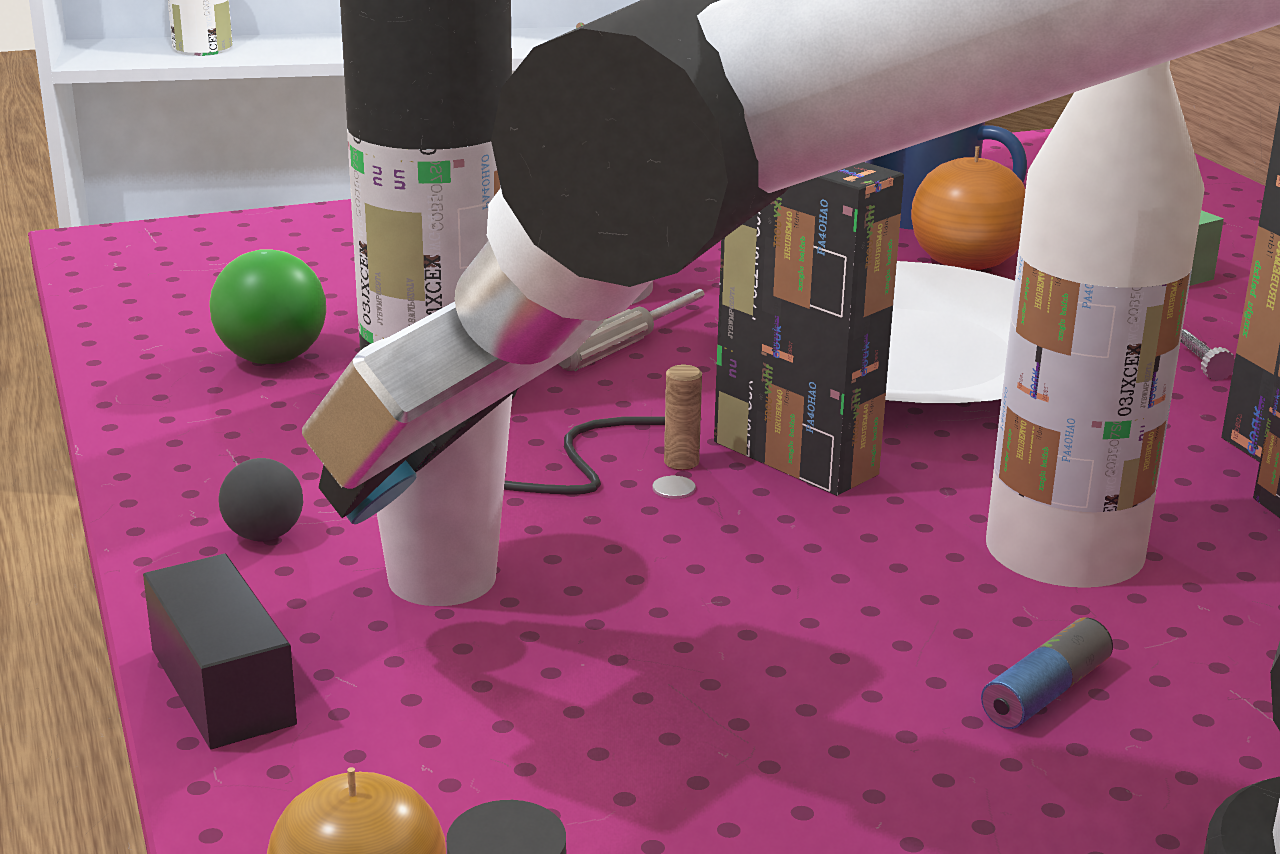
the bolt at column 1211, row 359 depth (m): 1.044
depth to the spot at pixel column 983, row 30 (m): 0.491
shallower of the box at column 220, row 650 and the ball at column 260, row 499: box
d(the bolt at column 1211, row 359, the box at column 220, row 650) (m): 0.615
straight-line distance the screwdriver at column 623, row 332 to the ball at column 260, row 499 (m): 0.298
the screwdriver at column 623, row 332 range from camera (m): 1.069
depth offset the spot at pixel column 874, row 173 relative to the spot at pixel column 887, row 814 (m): 0.180
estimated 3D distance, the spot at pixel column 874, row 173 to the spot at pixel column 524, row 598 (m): 0.264
